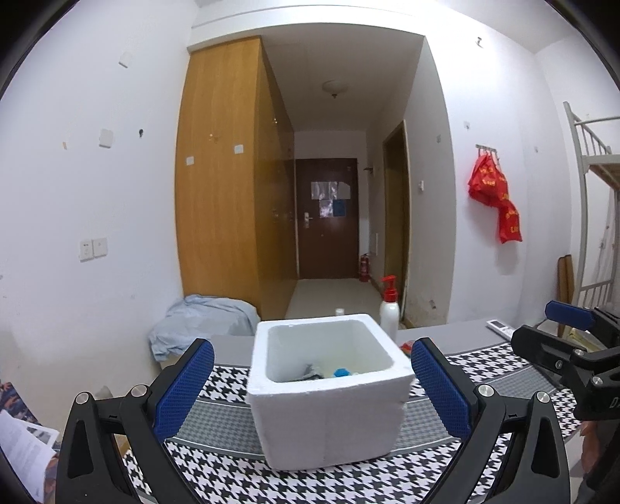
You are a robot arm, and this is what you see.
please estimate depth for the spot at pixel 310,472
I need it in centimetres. Looks like 24.0 cm.
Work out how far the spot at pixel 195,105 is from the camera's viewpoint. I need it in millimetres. Approximately 1256 mm.
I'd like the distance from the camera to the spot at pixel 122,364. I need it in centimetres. The spot at pixel 122,364 sits about 85.0 cm away.
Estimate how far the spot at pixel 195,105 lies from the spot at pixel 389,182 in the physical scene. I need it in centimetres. About 228.0 cm apart.
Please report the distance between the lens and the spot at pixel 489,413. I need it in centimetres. Around 5.1 cm.
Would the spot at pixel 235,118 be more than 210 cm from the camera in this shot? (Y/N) N
